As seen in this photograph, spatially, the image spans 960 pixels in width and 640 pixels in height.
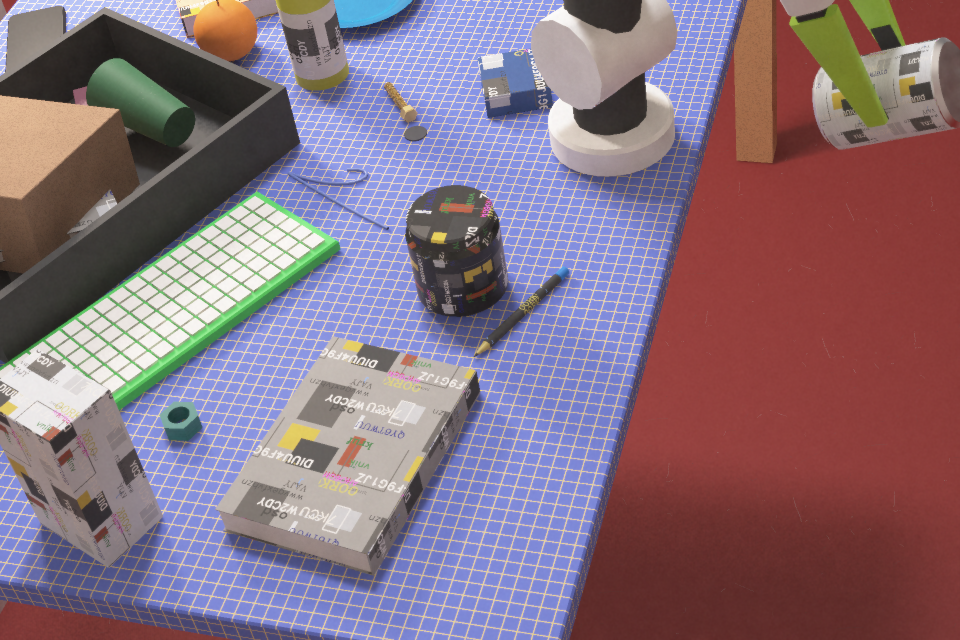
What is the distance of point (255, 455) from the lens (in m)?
1.394

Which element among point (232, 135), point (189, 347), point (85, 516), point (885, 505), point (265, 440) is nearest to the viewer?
point (85, 516)

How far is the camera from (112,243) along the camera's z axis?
5.237ft

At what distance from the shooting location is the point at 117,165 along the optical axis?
167.7cm

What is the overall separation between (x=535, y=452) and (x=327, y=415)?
0.185m

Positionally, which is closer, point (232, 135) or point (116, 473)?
point (116, 473)

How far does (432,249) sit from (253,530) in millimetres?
302

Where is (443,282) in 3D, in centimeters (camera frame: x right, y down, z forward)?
(-3.4, -3.4, 149.0)

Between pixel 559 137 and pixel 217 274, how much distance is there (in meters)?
0.371

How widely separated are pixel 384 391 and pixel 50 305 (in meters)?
0.366

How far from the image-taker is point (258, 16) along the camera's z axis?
6.360 feet

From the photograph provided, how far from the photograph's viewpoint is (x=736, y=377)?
8.799 feet

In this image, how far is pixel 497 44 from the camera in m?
1.837

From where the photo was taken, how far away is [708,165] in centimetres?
307.9

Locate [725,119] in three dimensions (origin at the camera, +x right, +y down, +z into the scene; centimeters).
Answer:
(48.1, -39.2, 317.1)

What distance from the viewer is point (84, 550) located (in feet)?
4.512

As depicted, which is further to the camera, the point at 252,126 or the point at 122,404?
the point at 252,126
